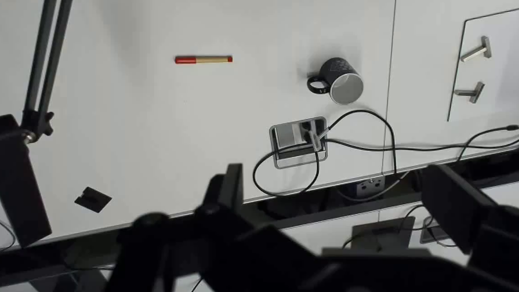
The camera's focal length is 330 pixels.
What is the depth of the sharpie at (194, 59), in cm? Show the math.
True size ~ 13.4 cm
Endpoints: (174, 59), (232, 59)
Size in pixels = 232 - 174 = 58 px
Depth = focal length * true size / size in pixels = 330 * 13.4 / 58 = 76.2 cm
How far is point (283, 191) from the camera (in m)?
1.05
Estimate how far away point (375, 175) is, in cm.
105.0
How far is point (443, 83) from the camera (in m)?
0.89
